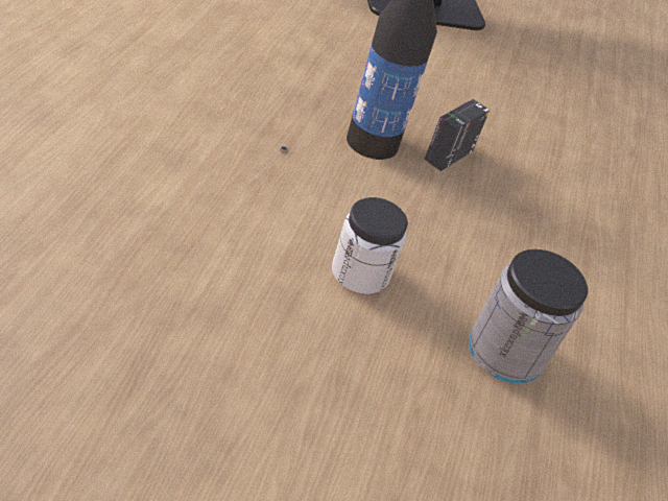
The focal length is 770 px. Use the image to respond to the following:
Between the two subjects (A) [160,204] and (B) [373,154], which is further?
(B) [373,154]

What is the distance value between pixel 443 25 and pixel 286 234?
0.651 meters

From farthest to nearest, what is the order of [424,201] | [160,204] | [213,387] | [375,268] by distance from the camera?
[424,201], [160,204], [375,268], [213,387]

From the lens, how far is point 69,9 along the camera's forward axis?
46.17 inches

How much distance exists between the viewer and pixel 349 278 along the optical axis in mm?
864

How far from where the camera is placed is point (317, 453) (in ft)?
2.379

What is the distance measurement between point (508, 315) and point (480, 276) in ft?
0.568

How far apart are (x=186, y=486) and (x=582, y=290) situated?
1.387 feet

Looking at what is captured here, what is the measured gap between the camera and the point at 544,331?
30.11 inches

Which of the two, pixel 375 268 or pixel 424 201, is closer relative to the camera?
pixel 375 268

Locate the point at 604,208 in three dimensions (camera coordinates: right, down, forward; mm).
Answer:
(385, -60, 1097)

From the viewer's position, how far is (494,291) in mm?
800

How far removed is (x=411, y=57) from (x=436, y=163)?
0.571 ft

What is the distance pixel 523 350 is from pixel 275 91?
557mm

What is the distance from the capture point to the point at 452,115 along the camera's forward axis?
1.046m

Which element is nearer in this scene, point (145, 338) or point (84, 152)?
point (145, 338)

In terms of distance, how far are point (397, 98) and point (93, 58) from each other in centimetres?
44.1

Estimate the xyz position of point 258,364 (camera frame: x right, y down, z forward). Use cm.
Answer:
(-7.7, 11.6, 78.2)

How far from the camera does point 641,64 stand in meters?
1.445

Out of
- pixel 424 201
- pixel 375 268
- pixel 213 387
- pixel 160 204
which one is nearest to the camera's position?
pixel 213 387

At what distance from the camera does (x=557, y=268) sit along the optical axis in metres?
0.784

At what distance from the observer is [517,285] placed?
758 millimetres

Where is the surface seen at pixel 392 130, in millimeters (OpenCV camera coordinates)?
(79, -160, 1036)
